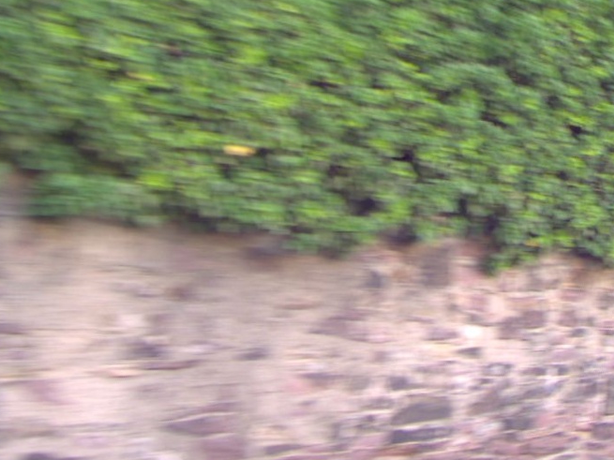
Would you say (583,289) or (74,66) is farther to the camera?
(583,289)

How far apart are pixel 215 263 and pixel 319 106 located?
971mm

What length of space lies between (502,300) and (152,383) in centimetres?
259

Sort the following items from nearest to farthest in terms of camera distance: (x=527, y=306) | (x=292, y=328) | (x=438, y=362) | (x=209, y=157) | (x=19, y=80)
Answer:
(x=19, y=80) < (x=209, y=157) < (x=292, y=328) < (x=438, y=362) < (x=527, y=306)

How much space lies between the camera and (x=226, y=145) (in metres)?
4.73

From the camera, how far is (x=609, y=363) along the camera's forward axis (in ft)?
22.3

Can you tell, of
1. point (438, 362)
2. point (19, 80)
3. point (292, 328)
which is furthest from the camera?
point (438, 362)

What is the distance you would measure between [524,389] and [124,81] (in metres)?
3.41

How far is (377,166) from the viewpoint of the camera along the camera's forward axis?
5.25 meters

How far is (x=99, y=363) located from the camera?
4513mm

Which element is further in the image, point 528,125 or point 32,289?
point 528,125

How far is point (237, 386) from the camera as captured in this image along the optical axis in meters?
4.98

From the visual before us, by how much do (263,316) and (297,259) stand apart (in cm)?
37

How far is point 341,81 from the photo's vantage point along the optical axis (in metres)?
5.10

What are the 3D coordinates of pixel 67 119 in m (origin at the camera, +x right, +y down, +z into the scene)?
(-1.09, -0.48, 4.41)

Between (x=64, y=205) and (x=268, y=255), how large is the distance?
1216 millimetres

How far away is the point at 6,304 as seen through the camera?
169 inches

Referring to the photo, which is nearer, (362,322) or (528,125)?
(362,322)

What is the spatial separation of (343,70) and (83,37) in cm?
142

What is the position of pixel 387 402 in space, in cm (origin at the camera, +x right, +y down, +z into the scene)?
(49, 101, 555)

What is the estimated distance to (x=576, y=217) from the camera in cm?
619

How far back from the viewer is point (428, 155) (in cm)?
540

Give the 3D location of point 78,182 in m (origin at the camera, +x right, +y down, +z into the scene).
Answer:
(-1.01, -0.20, 4.28)
